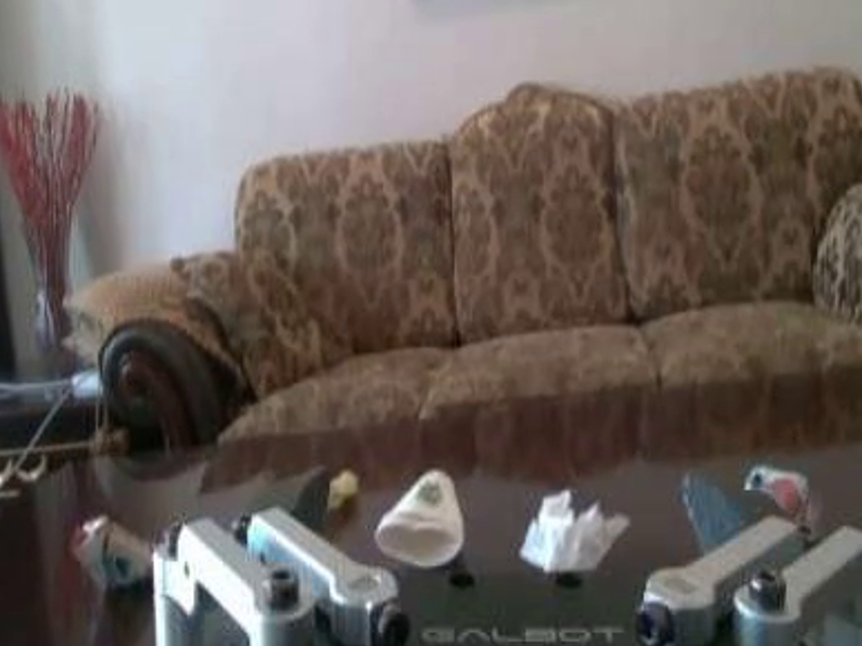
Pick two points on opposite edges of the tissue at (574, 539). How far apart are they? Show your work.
Actual span: about 8.4 cm
Edge pixels: (532, 520), (605, 553)
Apparent span = sqrt((605 - 532)^2 + (553 - 520)^2) = 80 px
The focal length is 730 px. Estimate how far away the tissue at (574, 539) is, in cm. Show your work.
Depth = focal length * actual span / apparent span = 730 * 8.4 / 80 = 76.7 cm
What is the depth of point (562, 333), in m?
2.114
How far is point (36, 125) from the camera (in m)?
2.725
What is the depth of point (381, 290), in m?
2.321
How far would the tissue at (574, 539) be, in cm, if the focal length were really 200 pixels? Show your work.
Depth = focal length * actual span / apparent span = 200 * 8.4 / 80 = 21.0 cm
